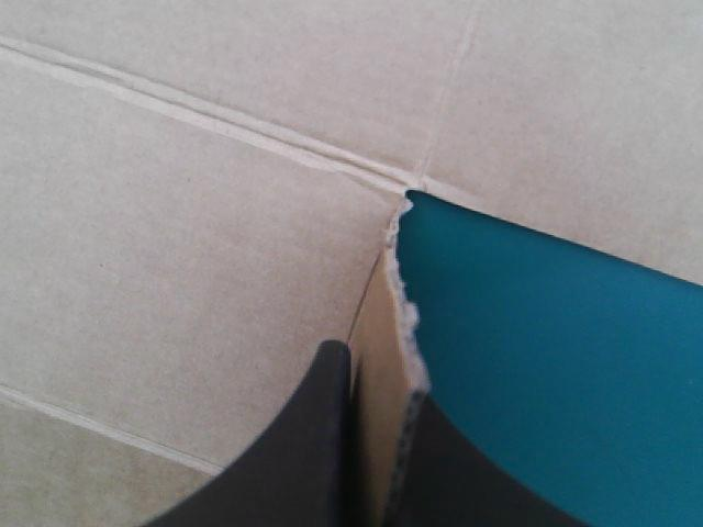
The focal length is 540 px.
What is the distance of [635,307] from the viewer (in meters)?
0.140

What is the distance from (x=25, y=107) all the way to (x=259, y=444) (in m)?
0.122

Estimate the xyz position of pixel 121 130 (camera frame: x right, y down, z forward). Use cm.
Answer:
(-6.2, -2.9, 14.7)

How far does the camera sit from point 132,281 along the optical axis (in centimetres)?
16.2

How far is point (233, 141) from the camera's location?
0.468 ft

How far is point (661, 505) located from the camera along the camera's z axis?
15.6 centimetres

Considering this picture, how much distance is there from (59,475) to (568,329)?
179 mm

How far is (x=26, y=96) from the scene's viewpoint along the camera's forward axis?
148 mm

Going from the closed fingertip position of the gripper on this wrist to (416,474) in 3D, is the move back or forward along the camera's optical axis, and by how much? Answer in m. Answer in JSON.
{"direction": "back", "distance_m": 0.052}

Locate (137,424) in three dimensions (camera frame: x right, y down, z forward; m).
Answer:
(-0.070, 0.062, 0.181)

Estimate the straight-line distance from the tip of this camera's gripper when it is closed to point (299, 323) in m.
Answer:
0.039

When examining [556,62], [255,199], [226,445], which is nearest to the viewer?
[556,62]

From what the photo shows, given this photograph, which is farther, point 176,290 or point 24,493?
point 24,493

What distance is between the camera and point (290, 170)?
0.143m

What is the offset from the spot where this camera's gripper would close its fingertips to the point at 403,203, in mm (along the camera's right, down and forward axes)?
(12, -41, 18)

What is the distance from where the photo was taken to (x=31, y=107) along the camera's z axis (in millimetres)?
149

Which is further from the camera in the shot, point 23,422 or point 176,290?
point 23,422

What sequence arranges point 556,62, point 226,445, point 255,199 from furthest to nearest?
point 226,445
point 255,199
point 556,62

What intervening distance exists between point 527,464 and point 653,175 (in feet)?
0.289

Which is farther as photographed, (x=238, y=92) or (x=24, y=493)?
(x=24, y=493)

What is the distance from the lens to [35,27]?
0.142 metres

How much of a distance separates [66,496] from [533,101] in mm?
204

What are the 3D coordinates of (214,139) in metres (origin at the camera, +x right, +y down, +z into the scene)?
(-0.036, -0.026, 0.143)

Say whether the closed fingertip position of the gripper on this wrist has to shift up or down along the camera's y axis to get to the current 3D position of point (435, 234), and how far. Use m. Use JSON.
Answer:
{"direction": "up", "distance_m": 0.033}

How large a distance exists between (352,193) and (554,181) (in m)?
0.050

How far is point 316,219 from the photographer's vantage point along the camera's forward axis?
0.146 meters
